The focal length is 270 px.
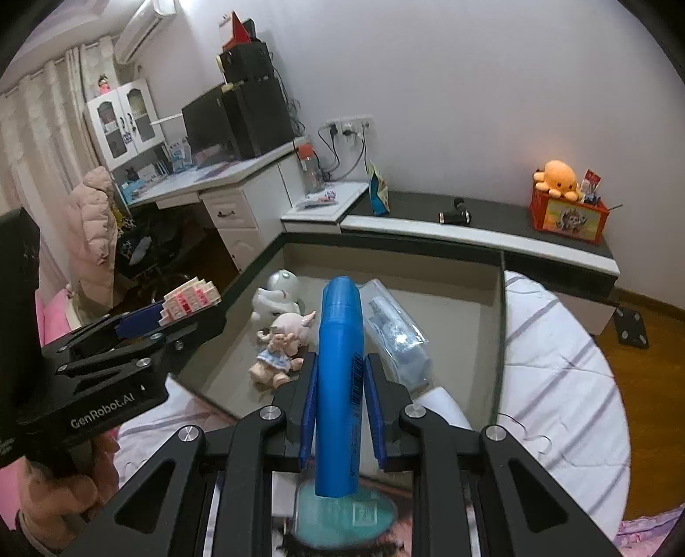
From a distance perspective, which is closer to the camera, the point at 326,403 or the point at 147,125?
the point at 326,403

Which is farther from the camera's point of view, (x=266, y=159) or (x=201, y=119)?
(x=201, y=119)

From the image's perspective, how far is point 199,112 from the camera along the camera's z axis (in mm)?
1243

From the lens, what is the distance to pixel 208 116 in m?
1.242

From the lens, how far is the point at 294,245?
362mm

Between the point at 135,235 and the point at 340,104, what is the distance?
157.2cm

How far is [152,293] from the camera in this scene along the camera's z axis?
1.717 meters

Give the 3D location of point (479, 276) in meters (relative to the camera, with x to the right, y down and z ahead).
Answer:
(0.149, -0.004, 0.269)

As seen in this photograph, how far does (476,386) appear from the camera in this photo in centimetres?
19.9

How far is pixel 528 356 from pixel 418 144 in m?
1.123

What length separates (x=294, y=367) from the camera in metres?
0.240

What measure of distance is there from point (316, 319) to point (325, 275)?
0.252 ft

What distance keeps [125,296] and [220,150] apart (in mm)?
1620

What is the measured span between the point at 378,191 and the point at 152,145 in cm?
204.3

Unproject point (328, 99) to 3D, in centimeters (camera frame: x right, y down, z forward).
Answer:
(-6.4, -87.2, 110.8)

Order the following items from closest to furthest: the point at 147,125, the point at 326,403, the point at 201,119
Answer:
the point at 326,403 → the point at 201,119 → the point at 147,125

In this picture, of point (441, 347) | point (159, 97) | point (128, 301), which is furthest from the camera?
point (128, 301)

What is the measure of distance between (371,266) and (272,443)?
27.9 cm

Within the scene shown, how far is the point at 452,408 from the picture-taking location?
14.3 cm

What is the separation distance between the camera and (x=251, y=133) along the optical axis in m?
1.038

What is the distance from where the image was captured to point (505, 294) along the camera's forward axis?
206 millimetres

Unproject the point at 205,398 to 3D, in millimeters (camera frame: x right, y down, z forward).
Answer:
(-112, 96, 183)

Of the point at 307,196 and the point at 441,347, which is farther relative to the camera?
the point at 307,196
